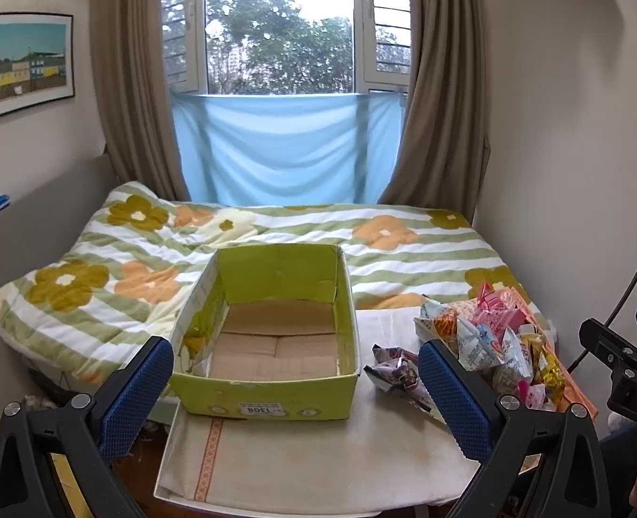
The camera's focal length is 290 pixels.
In this image, is point x=445, y=233 over 0.9 m away from the camera?
Options: Yes | No
Answer:
Yes
Depth to point x=97, y=130, please.
Options: 0.525 m | 1.115 m
Answer:
1.115 m
Point x=144, y=222 and point x=317, y=204: how much farther off is the second one?
Options: 0.480 m | 0.319 m
Answer:
0.480 m
how far away is point x=48, y=244 from the camera in this shot
Options: 0.831 m | 1.422 m
Answer:
0.831 m
How much distance separates the camera from point x=192, y=255?
Options: 1.123 m | 0.657 m
Answer:
1.123 m
What's the distance to point x=477, y=420 from the camera position?
Options: 0.072 m | 0.422 m | 0.129 m | 0.234 m
Answer:
0.072 m
